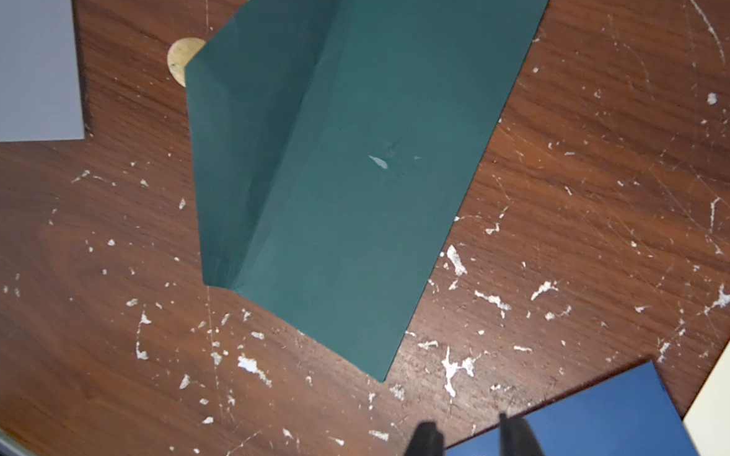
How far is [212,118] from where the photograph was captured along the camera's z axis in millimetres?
242

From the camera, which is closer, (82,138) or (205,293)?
(205,293)

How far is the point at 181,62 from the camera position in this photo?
11.76 inches

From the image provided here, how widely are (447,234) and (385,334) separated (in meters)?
0.066

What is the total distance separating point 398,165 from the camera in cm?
24.5

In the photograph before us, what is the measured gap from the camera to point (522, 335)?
221 mm

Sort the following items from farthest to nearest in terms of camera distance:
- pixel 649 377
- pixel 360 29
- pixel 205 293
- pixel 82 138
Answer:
pixel 82 138 > pixel 205 293 > pixel 360 29 > pixel 649 377

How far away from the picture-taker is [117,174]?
330 mm

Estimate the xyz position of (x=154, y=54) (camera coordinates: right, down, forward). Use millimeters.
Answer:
(-141, -114, 319)

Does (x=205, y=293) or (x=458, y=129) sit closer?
(x=458, y=129)

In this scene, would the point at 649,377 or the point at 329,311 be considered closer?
the point at 649,377

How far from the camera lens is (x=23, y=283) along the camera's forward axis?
0.360m

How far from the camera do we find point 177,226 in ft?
1.021

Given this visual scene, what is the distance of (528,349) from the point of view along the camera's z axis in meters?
0.220

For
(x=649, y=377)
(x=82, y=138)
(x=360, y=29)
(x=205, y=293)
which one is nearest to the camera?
(x=649, y=377)

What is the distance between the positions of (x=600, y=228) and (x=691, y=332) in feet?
0.217

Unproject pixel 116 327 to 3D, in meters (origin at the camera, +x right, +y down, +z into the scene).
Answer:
(-0.163, 0.062, 0.328)

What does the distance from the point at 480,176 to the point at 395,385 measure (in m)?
0.124

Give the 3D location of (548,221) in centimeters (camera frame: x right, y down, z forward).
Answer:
(10.2, -0.3, 21.4)

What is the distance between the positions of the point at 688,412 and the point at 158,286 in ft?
1.077

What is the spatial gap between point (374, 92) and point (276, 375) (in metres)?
0.174

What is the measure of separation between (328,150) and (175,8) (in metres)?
0.153

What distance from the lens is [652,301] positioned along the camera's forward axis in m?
0.194
